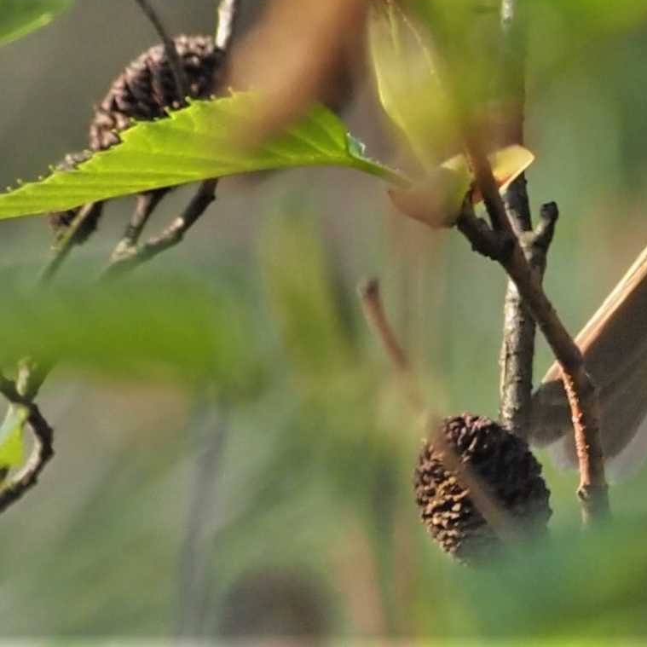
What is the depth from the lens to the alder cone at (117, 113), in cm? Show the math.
Edges: (215, 40), (51, 224)
True size parallel to the image plane ≈ 3.1 cm
Apparent size = √((215 − 51)² + (224 − 40)²) = 246 px
Focal length ≈ 31980 px
Depth = focal length × true size / apparent size = 31980 × 3.1 / 246 = 403.0 cm
